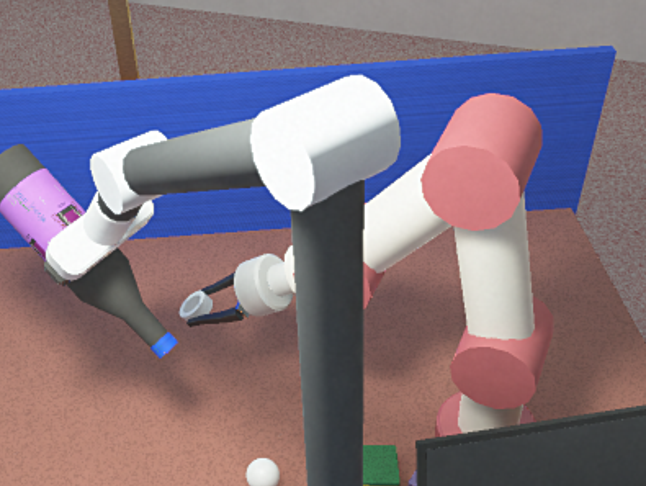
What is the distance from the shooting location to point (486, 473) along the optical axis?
3.115 ft

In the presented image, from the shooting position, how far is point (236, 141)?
57.3 centimetres

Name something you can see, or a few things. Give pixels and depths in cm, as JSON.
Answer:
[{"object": "ball", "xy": [262, 475], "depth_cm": 106.5}, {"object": "bottle", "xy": [46, 218], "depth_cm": 98.4}]

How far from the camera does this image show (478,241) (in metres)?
0.93

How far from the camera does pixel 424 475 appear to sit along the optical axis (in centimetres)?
93.4

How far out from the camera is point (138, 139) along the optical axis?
2.664ft

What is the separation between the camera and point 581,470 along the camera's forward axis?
97.4 cm

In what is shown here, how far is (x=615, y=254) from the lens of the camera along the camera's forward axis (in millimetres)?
2443

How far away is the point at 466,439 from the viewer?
929mm
